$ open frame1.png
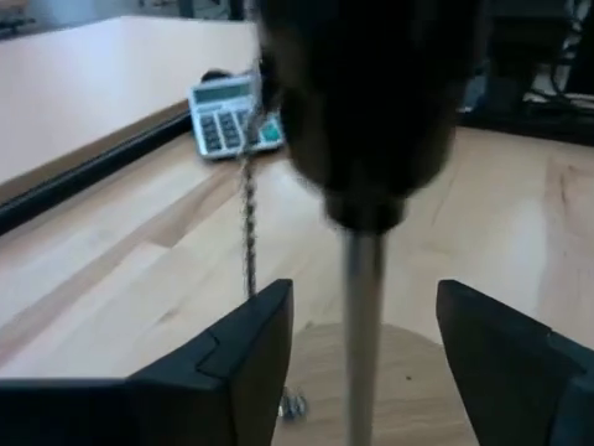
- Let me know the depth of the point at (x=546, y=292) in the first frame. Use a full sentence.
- Looking through the camera, the point at (x=546, y=292) in the first frame is about 10.5 inches away.
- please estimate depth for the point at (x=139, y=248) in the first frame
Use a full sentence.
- Measured from the camera, the point at (x=139, y=248) in the first frame is 13.4 inches away.
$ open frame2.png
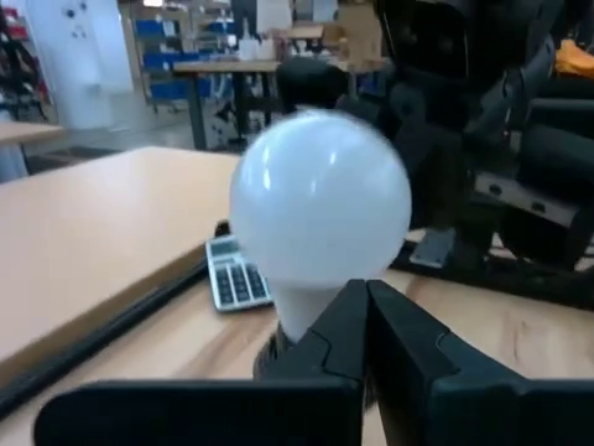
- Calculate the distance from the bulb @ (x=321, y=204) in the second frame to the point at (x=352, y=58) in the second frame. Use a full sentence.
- Measured point to point, the bulb @ (x=321, y=204) in the second frame and the point at (x=352, y=58) in the second frame are 108.5 inches apart.
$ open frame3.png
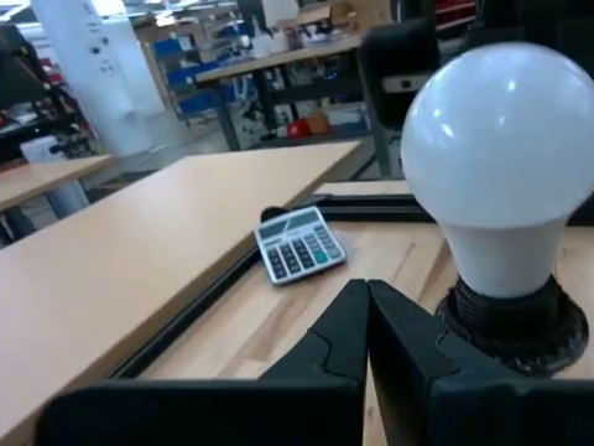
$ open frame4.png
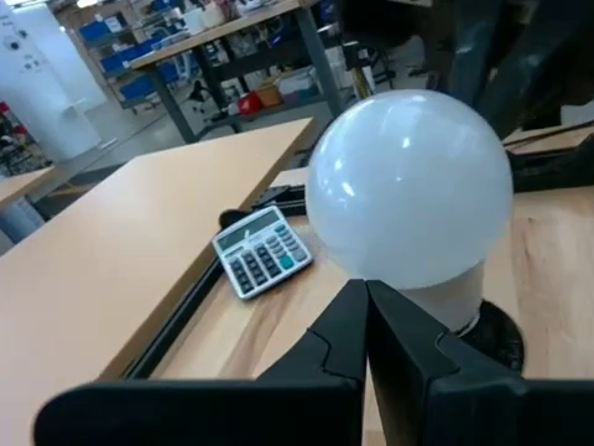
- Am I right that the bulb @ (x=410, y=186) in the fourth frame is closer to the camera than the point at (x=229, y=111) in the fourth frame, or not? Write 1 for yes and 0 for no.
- 1
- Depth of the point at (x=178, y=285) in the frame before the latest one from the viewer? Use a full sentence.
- The point at (x=178, y=285) in the frame before the latest one sits 26.6 inches from the camera.
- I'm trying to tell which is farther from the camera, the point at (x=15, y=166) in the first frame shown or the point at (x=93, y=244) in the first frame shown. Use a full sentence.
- Out of the point at (x=15, y=166) in the first frame shown and the point at (x=93, y=244) in the first frame shown, the one further from the camera is the point at (x=15, y=166) in the first frame shown.
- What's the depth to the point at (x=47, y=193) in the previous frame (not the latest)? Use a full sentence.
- Relative to the camera, the point at (x=47, y=193) in the previous frame (not the latest) sits at a depth of 86.8 inches.
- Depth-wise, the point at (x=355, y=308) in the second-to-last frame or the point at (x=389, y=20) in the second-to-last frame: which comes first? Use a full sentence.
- Weighing the point at (x=355, y=308) in the second-to-last frame against the point at (x=389, y=20) in the second-to-last frame for camera distance, the nearer is the point at (x=355, y=308) in the second-to-last frame.
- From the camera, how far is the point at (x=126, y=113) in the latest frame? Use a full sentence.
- The camera sees the point at (x=126, y=113) in the latest frame at a depth of 218.9 inches.
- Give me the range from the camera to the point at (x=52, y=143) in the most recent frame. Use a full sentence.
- The distance between the camera and the point at (x=52, y=143) in the most recent frame comes out to 205.0 inches.
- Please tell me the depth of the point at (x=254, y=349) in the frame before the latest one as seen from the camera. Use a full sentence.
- By my estimate, the point at (x=254, y=349) in the frame before the latest one is 19.2 inches from the camera.
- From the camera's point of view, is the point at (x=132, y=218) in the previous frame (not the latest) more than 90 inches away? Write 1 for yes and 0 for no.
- 0
